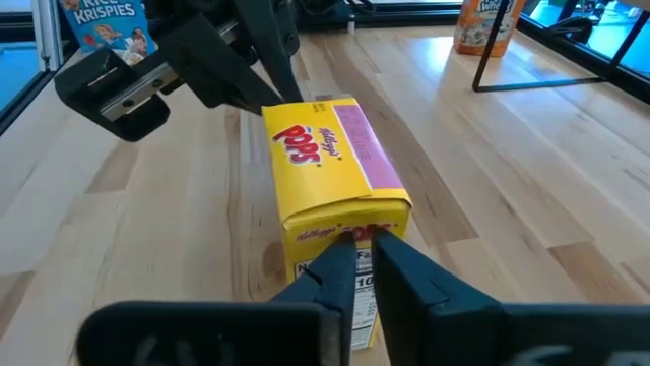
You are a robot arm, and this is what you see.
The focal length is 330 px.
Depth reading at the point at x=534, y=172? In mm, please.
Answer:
It's 305 mm away.
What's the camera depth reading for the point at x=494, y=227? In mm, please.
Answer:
Close to 255 mm.
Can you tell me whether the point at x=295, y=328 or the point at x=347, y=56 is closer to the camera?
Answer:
I'd say the point at x=295, y=328.
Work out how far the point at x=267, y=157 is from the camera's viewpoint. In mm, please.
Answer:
Roughly 308 mm.
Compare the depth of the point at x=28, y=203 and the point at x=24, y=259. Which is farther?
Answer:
The point at x=28, y=203 is further.
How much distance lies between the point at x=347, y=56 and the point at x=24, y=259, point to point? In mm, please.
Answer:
That's roughly 427 mm.
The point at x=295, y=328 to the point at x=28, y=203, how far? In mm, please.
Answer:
Roughly 321 mm in a straight line.
